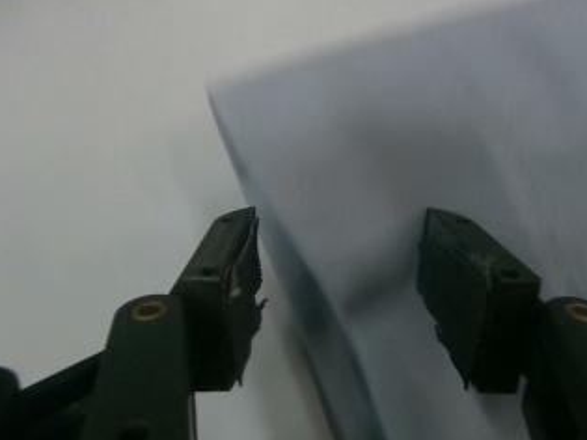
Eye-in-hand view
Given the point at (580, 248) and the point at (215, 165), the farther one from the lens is the point at (215, 165).
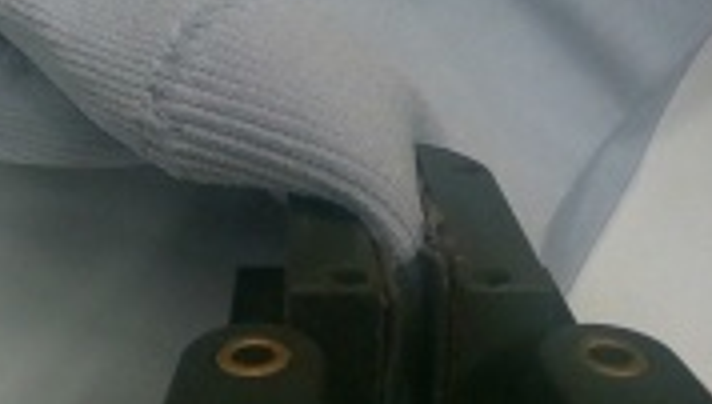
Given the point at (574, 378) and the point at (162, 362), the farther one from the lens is the point at (162, 362).
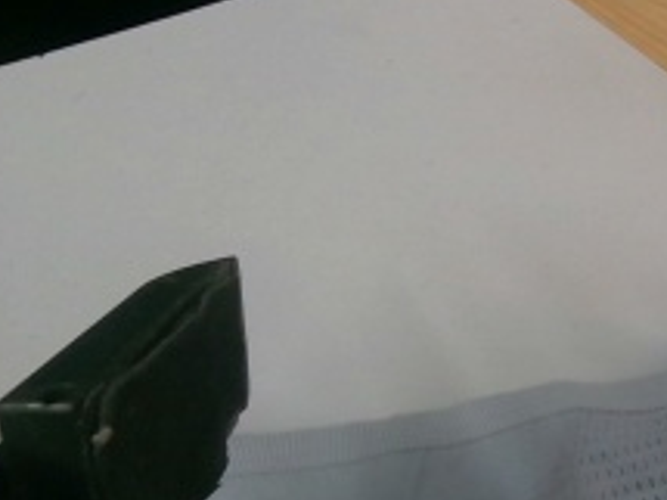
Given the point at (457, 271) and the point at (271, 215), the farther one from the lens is the point at (271, 215).
